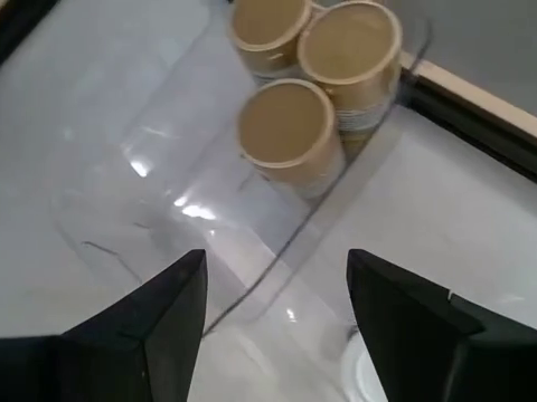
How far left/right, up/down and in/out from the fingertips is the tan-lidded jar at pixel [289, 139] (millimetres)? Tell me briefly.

14 mm right, 16 mm up and 113 mm forward, gripper frame.

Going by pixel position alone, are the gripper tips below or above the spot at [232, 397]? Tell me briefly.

In the image, the gripper tips are above the spot at [232, 397].

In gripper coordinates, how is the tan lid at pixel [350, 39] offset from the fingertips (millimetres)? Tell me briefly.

51 mm right, 71 mm up and 137 mm forward to reach the tan lid at pixel [350, 39].

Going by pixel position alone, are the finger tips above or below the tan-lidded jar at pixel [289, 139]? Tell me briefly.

The finger tips appear below the tan-lidded jar at pixel [289, 139] in the image.

